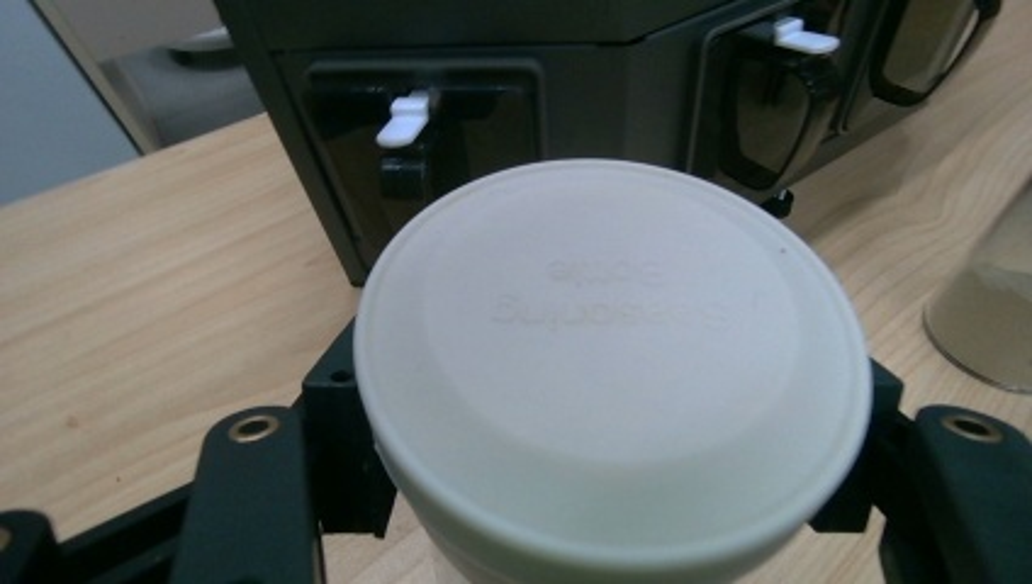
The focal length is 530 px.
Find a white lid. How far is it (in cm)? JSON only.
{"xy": [612, 356], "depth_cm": 6.8}
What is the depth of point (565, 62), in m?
0.153
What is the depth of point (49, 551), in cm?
6.1
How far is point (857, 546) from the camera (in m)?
0.163
